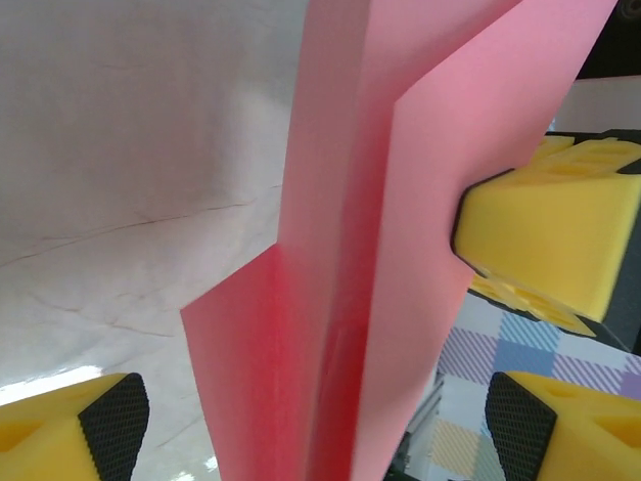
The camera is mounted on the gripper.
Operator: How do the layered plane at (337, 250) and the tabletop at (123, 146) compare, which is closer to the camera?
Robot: The layered plane.
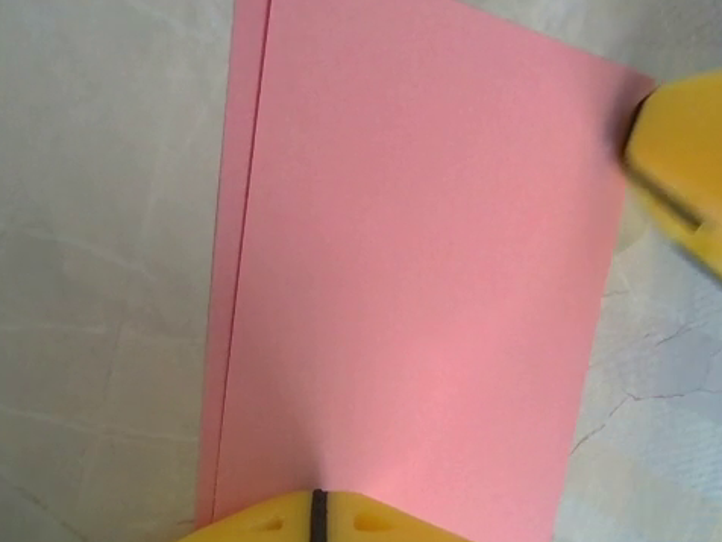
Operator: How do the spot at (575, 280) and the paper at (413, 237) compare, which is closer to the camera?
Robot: The paper at (413, 237).
